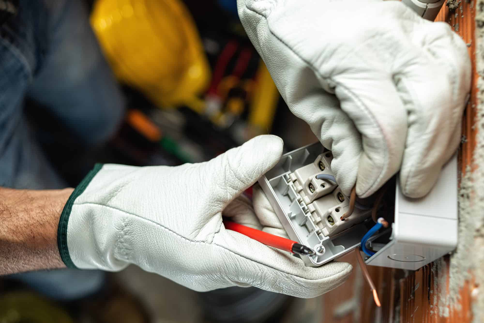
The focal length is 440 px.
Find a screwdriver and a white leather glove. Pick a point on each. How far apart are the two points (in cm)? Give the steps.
Screwdriver: pixel (270, 239), depth ≈ 34.1 cm
White leather glove: pixel (186, 225), depth ≈ 34.9 cm
Offset across the image ≈ 6.6 cm
Depth offset = 34.9 - 34.1 = 0.8 cm
Straight-line distance = sqrt(offset across the image^2 + depth offset^2) = sqrt(6.6^2 + 0.8^2) = 6.6 cm
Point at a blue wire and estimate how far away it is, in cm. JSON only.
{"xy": [368, 237], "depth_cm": 32.6}
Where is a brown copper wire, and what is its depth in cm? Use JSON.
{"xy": [367, 276], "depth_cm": 33.6}
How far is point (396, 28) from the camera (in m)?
0.288
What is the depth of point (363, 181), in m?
0.301
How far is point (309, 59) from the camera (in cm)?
30.2
